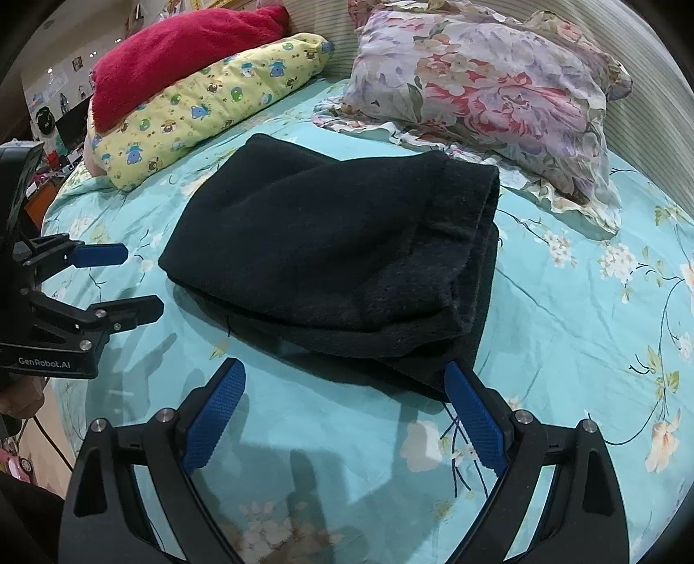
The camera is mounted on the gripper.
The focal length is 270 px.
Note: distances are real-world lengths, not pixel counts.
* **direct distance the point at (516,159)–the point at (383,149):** 162 mm
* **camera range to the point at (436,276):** 111 mm
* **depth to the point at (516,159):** 235 mm
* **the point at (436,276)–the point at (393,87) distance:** 296 mm
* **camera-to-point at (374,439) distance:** 133 mm
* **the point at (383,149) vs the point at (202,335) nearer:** the point at (202,335)
